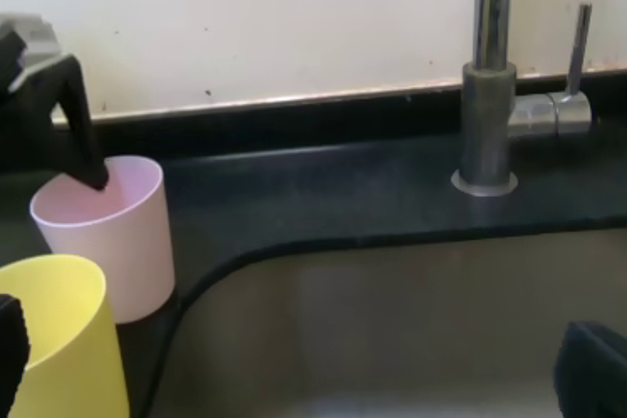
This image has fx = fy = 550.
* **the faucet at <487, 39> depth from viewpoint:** 37.5 cm
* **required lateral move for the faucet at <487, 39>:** right
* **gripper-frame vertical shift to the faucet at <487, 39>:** 3.8 cm down
